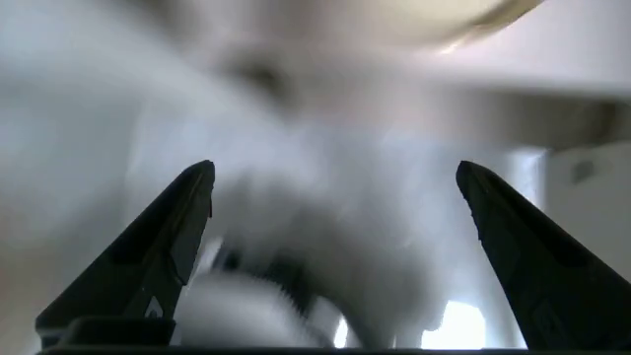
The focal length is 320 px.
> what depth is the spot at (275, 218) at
71.4 centimeters
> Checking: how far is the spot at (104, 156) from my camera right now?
68.9 centimeters
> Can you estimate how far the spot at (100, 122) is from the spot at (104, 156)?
7.3 centimeters
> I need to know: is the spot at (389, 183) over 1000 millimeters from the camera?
No
